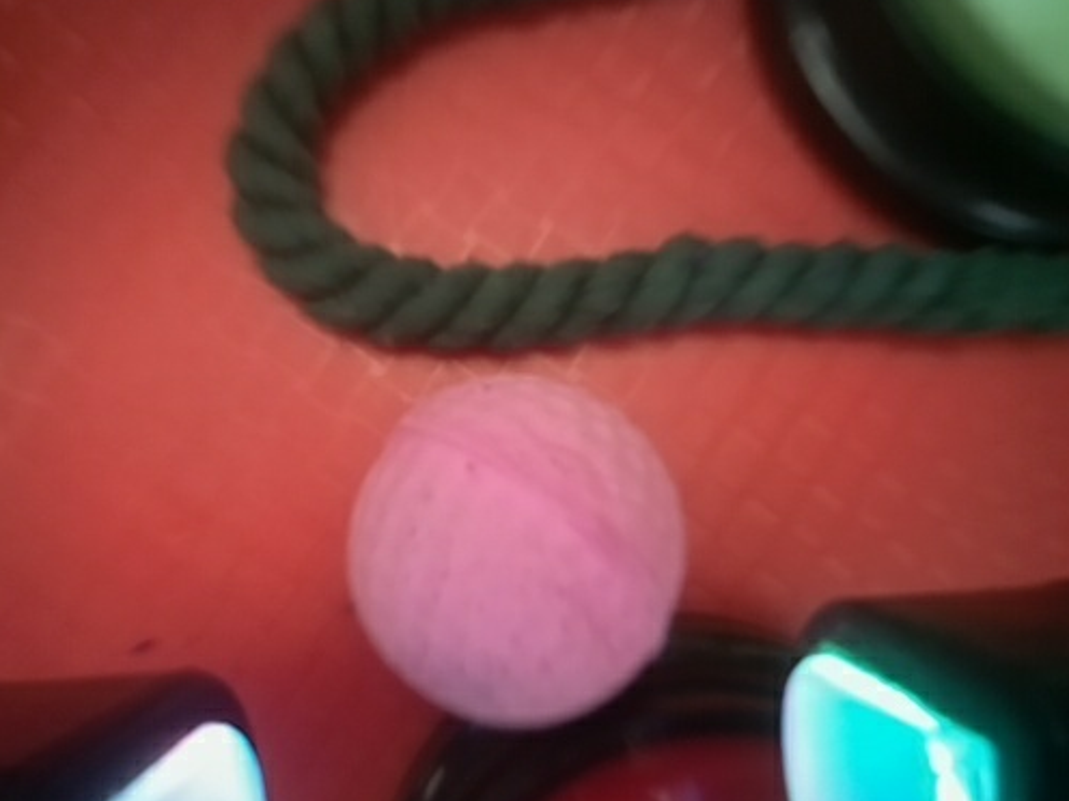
how wide would u say the small pink knitted ball is
Use cm. Roughly is fine.
=> 4 centimetres
